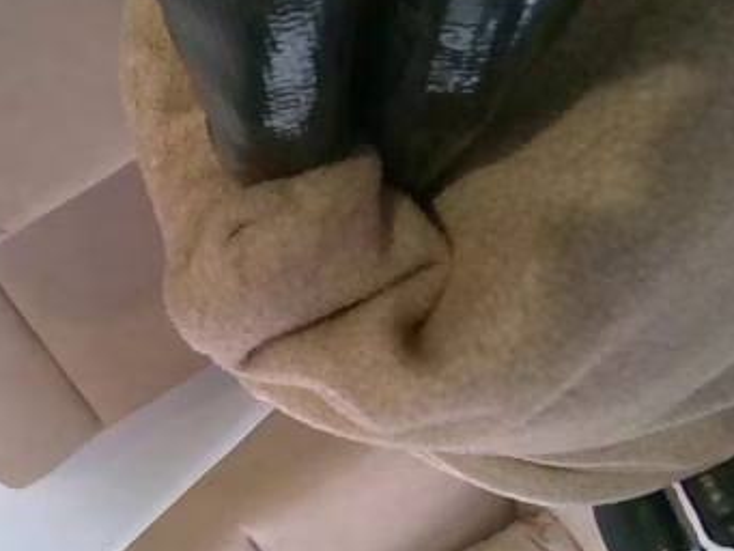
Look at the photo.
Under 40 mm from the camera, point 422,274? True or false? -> False.
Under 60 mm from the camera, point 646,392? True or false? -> False.
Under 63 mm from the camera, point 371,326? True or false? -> False.
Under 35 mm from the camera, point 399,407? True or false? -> False.
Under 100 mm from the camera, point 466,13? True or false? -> True.
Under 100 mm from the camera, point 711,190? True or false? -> True.
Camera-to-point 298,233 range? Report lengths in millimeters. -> 78 mm.
